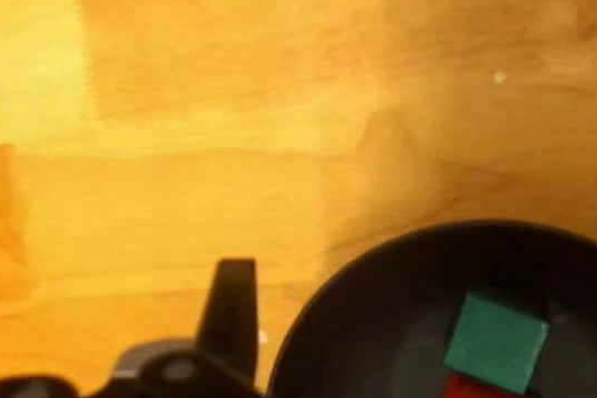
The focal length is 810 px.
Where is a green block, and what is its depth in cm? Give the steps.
Pixel: (499, 335)
Opposite edges: (455, 329), (537, 359)
Apparent span = sqrt((537 - 455)**2 + (359 - 329)**2) = 87 px
True span ~ 3.4 cm
Depth = focal length * true span / apparent span = 810 * 3.4 / 87 = 31.7 cm
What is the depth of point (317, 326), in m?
0.317
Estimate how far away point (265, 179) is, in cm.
36.7
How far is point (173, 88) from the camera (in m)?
0.371
